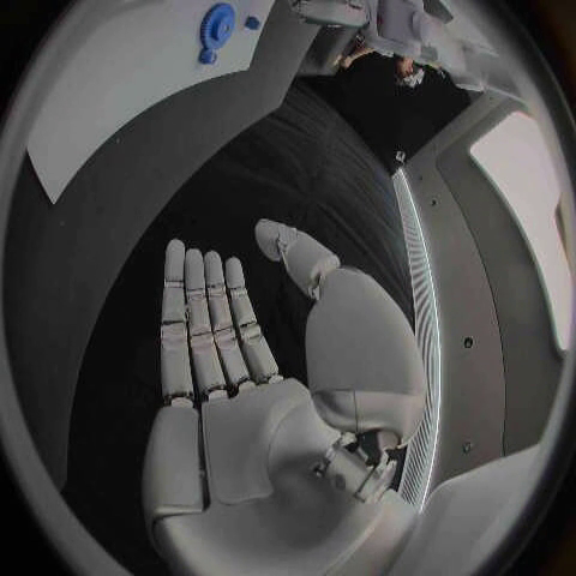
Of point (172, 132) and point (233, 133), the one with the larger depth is point (233, 133).
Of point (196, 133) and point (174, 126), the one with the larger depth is point (196, 133).
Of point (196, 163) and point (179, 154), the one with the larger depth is point (196, 163).
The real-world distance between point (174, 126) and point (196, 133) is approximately 76 mm.
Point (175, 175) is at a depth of 256 mm.
